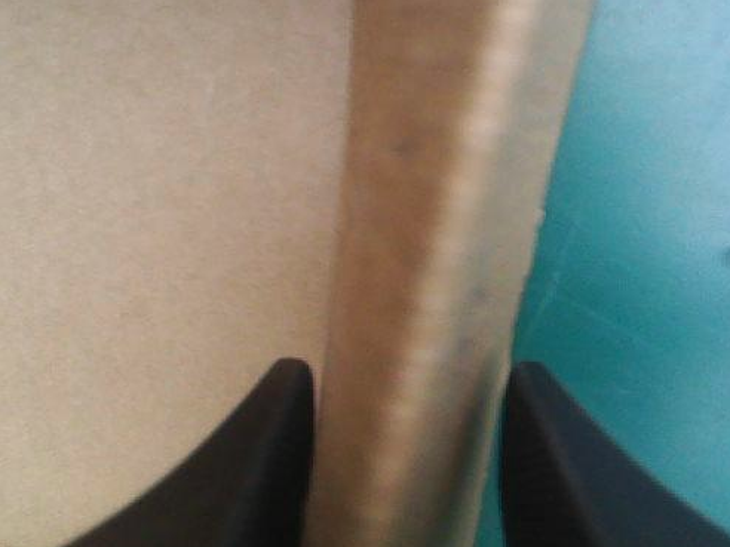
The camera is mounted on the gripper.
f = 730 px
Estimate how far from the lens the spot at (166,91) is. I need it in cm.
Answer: 16.9 centimeters.
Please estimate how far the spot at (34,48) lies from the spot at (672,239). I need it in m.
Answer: 0.151 meters.
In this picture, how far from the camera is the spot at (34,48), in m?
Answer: 0.176 meters.
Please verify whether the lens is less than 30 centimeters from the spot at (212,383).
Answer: Yes.
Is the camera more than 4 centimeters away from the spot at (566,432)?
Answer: Yes.
